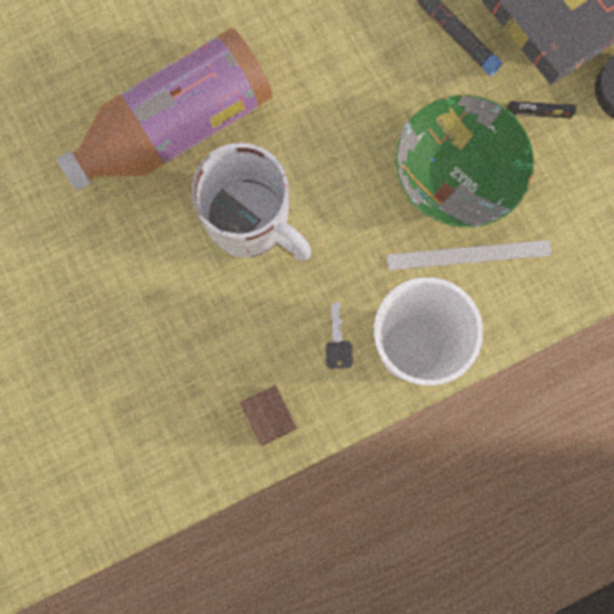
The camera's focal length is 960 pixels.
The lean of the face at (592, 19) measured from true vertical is 79°.
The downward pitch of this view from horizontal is 81°.
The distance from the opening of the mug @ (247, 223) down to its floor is 8.4 centimetres.
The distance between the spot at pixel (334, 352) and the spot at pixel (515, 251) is 17.3 centimetres.
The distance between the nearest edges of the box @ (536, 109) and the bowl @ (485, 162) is 2.0 centimetres.
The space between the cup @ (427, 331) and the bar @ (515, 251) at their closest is 3.9 centimetres.
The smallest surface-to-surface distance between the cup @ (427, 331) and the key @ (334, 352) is 2.2 centimetres.
